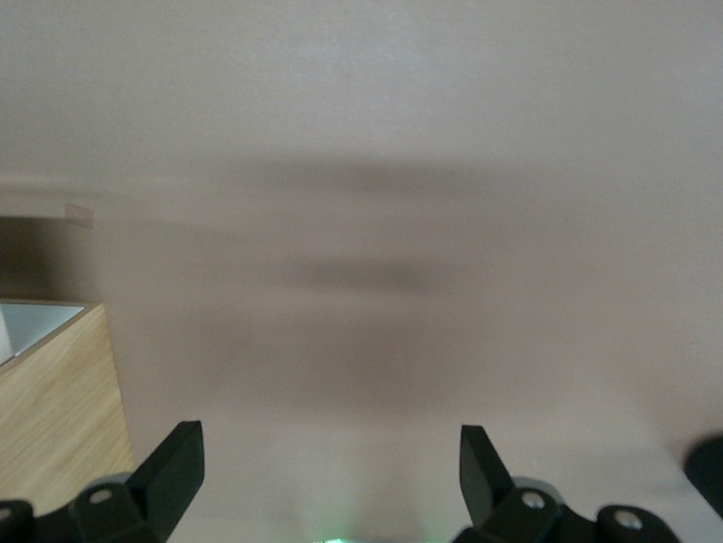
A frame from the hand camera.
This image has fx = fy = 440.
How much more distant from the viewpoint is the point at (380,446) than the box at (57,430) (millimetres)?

Around 134mm.

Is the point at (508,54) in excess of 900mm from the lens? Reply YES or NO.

NO.

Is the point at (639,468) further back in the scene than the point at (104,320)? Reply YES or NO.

YES.

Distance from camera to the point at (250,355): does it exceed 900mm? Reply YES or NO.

NO.

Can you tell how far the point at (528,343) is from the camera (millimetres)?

Around 505mm.

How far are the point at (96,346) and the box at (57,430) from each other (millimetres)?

Around 93mm.

